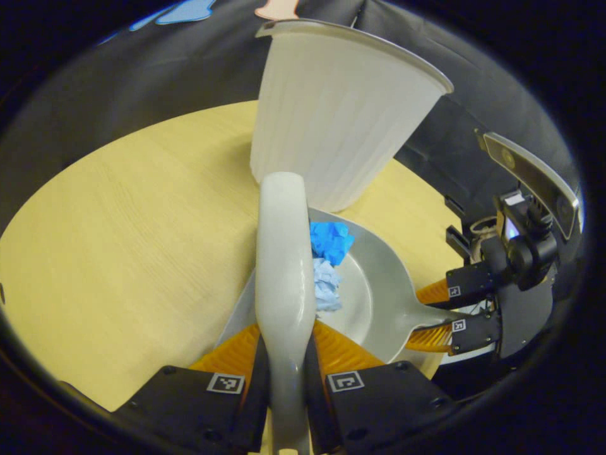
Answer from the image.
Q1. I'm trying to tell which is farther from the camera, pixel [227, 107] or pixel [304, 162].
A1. Pixel [227, 107].

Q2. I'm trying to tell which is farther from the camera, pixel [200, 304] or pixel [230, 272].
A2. Pixel [230, 272].

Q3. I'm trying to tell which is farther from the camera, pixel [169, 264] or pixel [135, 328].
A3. Pixel [169, 264].

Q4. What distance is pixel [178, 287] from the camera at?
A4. 0.197 m.

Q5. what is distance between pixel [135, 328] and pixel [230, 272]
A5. 0.152 m.

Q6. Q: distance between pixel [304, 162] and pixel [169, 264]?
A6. 0.221 m.

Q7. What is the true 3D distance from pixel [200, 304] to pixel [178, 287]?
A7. 0.036 m.

